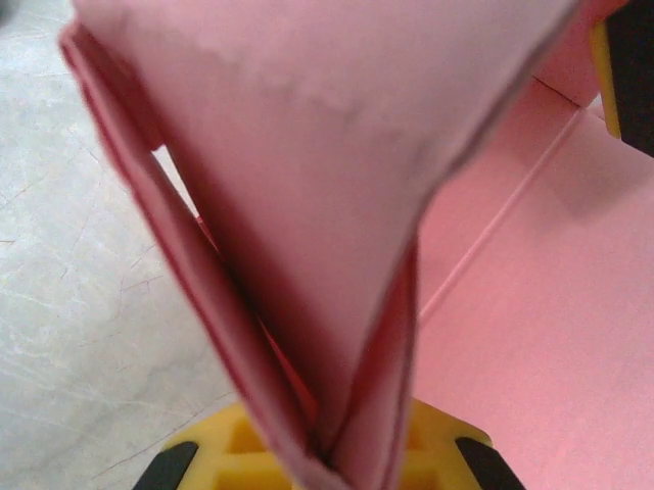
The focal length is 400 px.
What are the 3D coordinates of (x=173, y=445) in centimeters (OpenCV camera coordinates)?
(-2.3, 3.1, 6.2)

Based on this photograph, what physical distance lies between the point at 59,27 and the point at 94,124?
0.056 metres

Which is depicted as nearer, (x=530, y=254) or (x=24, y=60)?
(x=530, y=254)

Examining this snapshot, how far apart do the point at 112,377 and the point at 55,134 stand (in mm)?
95

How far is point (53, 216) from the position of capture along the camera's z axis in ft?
0.448

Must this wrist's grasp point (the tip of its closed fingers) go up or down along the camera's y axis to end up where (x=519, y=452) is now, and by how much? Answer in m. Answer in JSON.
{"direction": "down", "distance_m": 0.024}

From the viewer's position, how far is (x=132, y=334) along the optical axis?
0.404 ft

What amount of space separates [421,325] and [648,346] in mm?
73

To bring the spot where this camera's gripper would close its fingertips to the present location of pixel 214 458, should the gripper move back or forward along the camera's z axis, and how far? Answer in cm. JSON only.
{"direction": "back", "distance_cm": 3.4}

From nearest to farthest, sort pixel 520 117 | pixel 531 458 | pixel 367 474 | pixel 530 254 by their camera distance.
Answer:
pixel 367 474
pixel 531 458
pixel 530 254
pixel 520 117

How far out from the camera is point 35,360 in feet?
0.392

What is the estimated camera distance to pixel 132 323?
0.124m

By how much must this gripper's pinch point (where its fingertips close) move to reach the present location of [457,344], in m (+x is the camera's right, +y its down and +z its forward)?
(0.042, -0.004, 0.032)

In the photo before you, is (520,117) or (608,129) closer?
(608,129)

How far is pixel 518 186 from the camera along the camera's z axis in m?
0.147

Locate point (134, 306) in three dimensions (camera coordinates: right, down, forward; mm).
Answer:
(-59, 19, 126)

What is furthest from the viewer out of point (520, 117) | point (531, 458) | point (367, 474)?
point (520, 117)

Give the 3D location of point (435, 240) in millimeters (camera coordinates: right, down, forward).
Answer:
(39, -2, 138)

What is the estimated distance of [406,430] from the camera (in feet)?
0.224

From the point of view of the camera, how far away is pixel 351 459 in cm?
5.8

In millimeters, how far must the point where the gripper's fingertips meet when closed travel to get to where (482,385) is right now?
56

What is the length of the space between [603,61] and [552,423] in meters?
0.104

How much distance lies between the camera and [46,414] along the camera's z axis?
114 millimetres

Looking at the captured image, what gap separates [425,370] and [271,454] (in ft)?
0.244

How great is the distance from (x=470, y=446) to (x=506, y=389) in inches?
2.74

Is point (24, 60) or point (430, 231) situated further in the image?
point (24, 60)

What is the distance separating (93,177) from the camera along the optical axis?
143 mm
